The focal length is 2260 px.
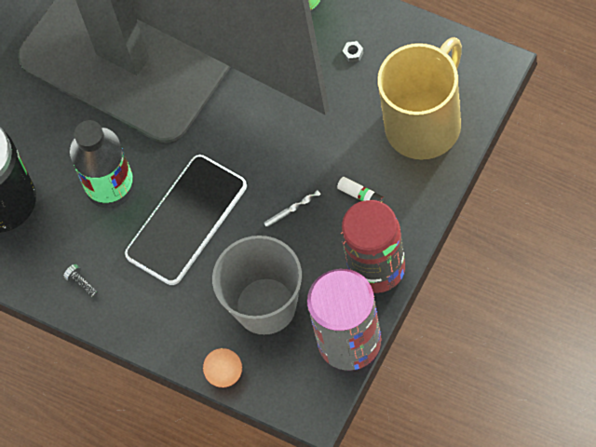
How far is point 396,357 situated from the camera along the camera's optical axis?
10.528ft

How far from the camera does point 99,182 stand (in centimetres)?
238.1

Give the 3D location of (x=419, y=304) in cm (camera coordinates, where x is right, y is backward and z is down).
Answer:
(17.4, -323.9, 11.6)

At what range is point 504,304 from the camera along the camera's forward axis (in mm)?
3225

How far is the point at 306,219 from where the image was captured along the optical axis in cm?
241.1

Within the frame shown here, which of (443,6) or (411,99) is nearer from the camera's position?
(411,99)

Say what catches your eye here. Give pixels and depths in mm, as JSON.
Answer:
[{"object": "battery", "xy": [358, 190], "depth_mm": 2403}]

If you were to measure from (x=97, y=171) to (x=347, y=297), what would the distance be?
0.313 m

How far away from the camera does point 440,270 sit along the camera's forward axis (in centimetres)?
325.6

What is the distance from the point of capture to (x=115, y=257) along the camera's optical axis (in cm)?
241.5

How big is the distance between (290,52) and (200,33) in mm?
135

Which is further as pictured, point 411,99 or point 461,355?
point 461,355

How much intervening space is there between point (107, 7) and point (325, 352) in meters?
0.427

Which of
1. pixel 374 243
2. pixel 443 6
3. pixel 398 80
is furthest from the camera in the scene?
pixel 443 6

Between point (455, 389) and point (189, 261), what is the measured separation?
876mm

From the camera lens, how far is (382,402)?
318.3cm

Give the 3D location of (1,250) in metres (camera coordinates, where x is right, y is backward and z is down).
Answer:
(-0.320, -2.432, 0.029)

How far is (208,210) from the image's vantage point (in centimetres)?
241.8
